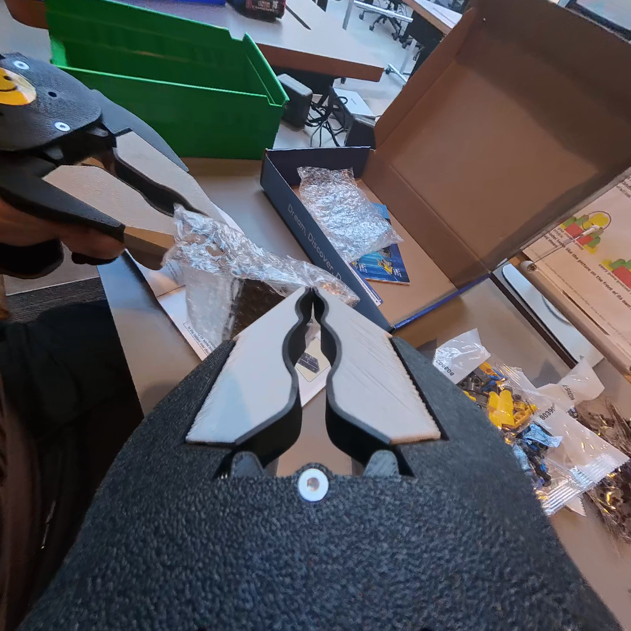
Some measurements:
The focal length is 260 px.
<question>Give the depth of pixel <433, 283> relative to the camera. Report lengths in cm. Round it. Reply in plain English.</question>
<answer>44 cm.</answer>
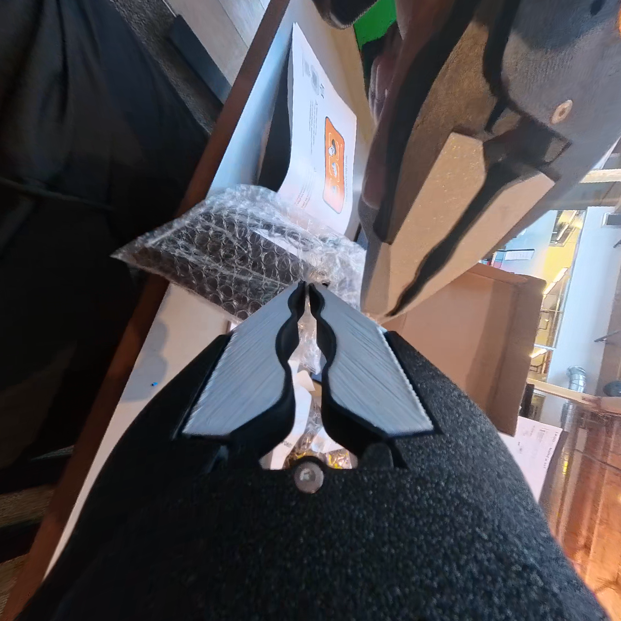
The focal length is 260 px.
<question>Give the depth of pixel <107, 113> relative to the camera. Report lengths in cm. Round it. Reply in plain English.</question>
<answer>22 cm.</answer>
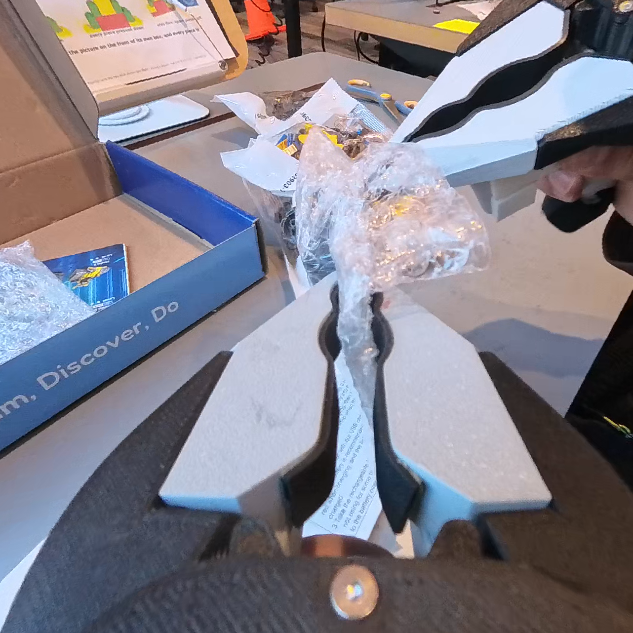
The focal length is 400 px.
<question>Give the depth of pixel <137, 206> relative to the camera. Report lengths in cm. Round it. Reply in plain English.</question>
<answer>45 cm.</answer>
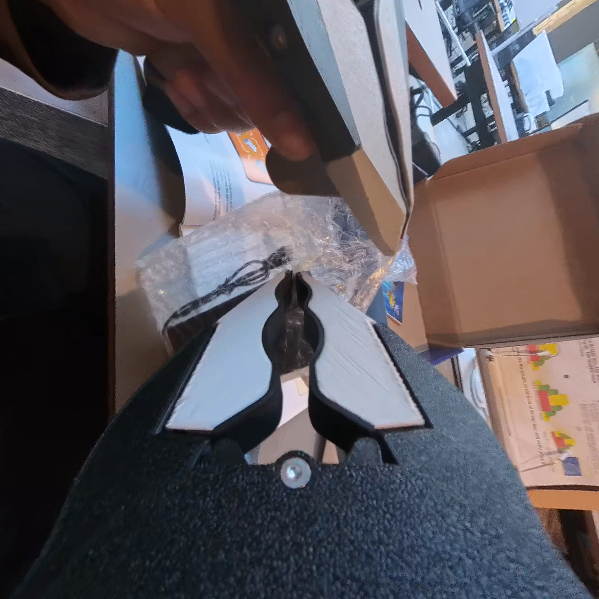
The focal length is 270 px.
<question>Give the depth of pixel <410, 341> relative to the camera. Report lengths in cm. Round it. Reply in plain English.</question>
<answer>45 cm.</answer>
